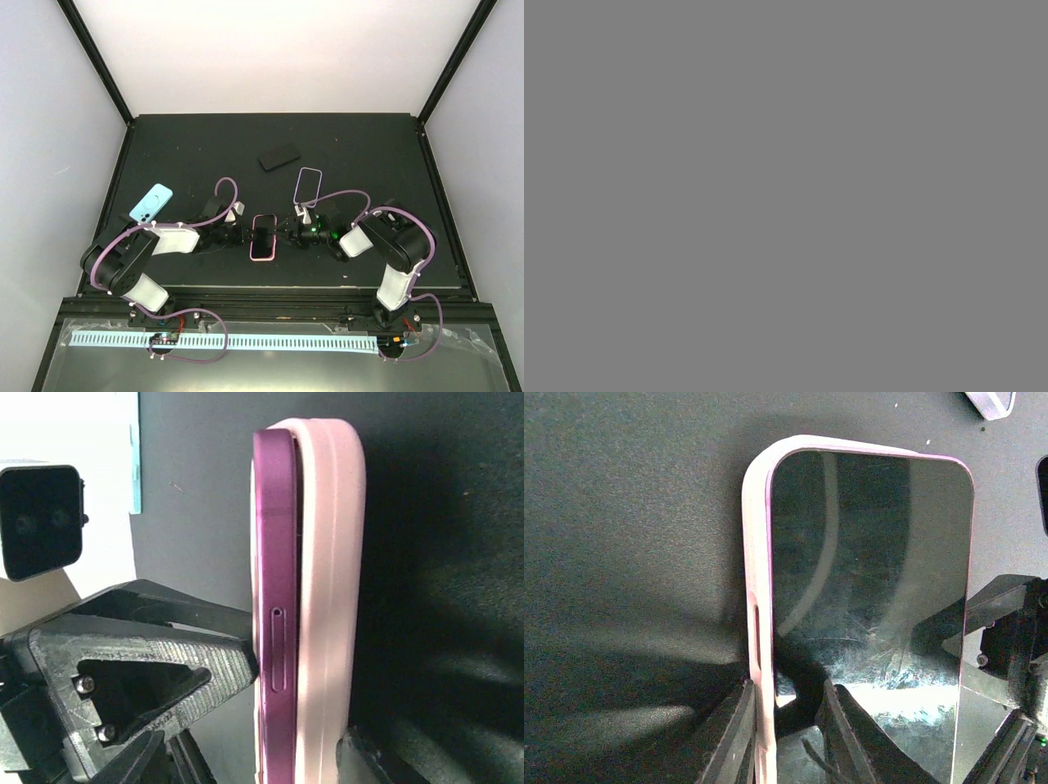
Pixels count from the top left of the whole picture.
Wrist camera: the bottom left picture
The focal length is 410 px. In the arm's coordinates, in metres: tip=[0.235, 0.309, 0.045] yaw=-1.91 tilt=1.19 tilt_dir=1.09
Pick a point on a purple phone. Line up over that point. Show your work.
Purple phone: at (274, 617)
Where the gripper would land: (284, 742)
Gap right in the picture ≈ -0.003 m
Gap up in the picture ≈ 0.032 m
Picture right, in the arm's axes = (cos(yaw), sin(yaw)) = (cos(-1.91), sin(-1.91)) = (-0.333, -0.943)
Picture up, in the arm's axes = (-sin(yaw), cos(yaw)) = (0.943, -0.333)
Move = gap right × picture right + gap up × picture up = -0.003 × (-0.333, -0.943) + 0.032 × (0.943, -0.333) = (0.031, -0.008) m
Target = tip + move = (0.235, 0.309) + (0.031, -0.008) = (0.266, 0.301) m
Length of the move = √(0.031² + (-0.008)²) = 0.032 m
Lined up already (within 0.02 m)? 0.032 ≥ 0.02, so no
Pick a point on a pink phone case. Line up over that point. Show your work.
Pink phone case: at (326, 617)
Where the gripper would land: (284, 742)
Gap right in the picture ≈ 0.005 m
Gap up in the picture ≈ 0.033 m
Picture right, in the arm's axes = (cos(yaw), sin(yaw)) = (cos(-1.91), sin(-1.91)) = (-0.333, -0.943)
Picture up, in the arm's axes = (-sin(yaw), cos(yaw)) = (0.943, -0.333)
Move = gap right × picture right + gap up × picture up = 0.005 × (-0.333, -0.943) + 0.033 × (0.943, -0.333) = (0.029, -0.016) m
Target = tip + move = (0.235, 0.309) + (0.029, -0.016) = (0.264, 0.293) m
Length of the move = √(0.029² + (-0.016)²) = 0.033 m
Lined up already (within 0.02 m)? 0.033 ≥ 0.02, so no
